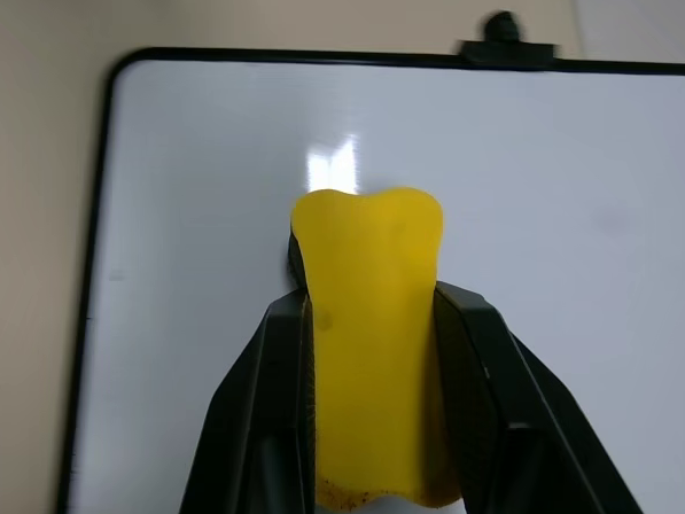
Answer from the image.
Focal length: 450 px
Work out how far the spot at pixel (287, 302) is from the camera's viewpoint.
9.0 centimetres

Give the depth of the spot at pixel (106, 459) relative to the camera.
10.5 centimetres

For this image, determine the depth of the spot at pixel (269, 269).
12.3 centimetres

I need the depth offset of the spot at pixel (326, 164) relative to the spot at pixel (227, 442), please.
7.3 centimetres

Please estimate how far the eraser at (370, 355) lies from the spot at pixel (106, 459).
7.0 centimetres

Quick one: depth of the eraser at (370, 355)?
9.0 centimetres

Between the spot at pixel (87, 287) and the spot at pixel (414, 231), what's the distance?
8.5 centimetres

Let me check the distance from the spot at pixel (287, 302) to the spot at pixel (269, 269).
3.5 centimetres

